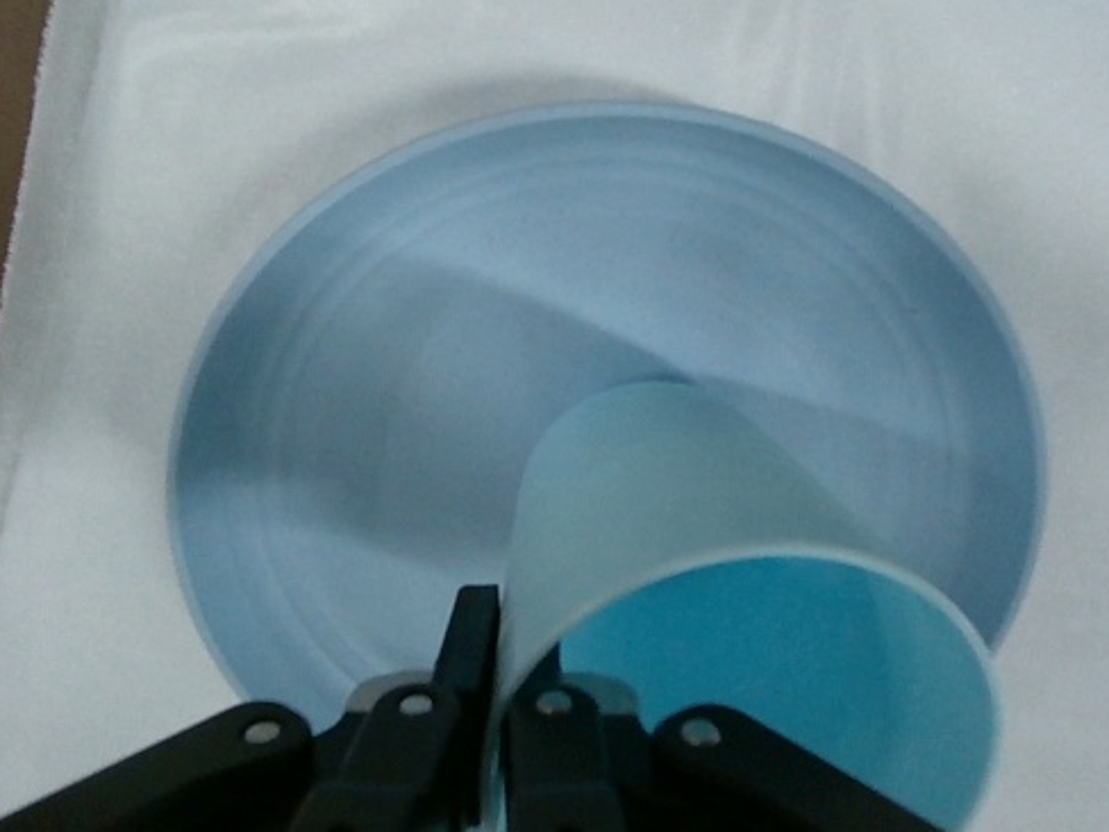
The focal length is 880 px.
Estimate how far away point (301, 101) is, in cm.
18.8
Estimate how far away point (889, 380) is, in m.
0.20
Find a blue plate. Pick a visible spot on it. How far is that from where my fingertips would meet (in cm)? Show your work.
Where the fingertips would meet: pixel (506, 672), depth ≈ 16.4 cm
Blue plate: pixel (526, 262), depth ≈ 19.6 cm
Ahead = object depth - fingertip depth = 19.6 - 16.4 = 3.2 cm
Right of the fingertips ≈ 0.2 cm
Down from the fingertips ≈ -7.9 cm
Straight-line distance = sqrt(ahead^2 + right^2 + down^2) = sqrt(3.2^2 + 0.2^2 + (-7.9)^2) = 8.5 cm
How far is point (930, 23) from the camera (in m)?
0.18
